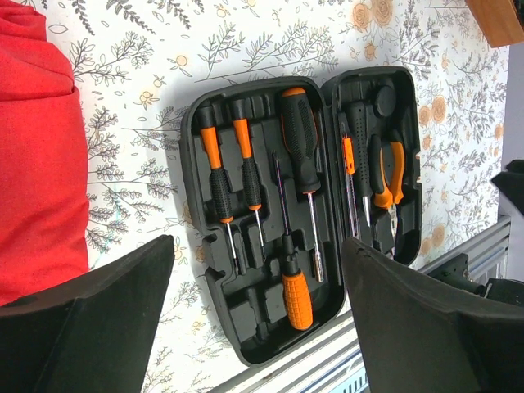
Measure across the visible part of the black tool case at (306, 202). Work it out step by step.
Physical size ≈ 25.2 cm
Edges: (292, 76), (321, 325)
Size in the image = sqrt((321 - 292)^2 + (325 - 76)^2) = 251 px
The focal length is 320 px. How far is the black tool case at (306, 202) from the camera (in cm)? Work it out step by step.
Distance from the camera = focal length * physical size / size in the image = 320 * 25.2 / 251 = 32.1 cm
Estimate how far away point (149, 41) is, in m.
0.235
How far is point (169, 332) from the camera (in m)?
0.276
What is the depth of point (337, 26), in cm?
33.7
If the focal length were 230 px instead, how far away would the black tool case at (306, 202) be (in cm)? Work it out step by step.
Distance from the camera = focal length * physical size / size in the image = 230 * 25.2 / 251 = 23.1 cm
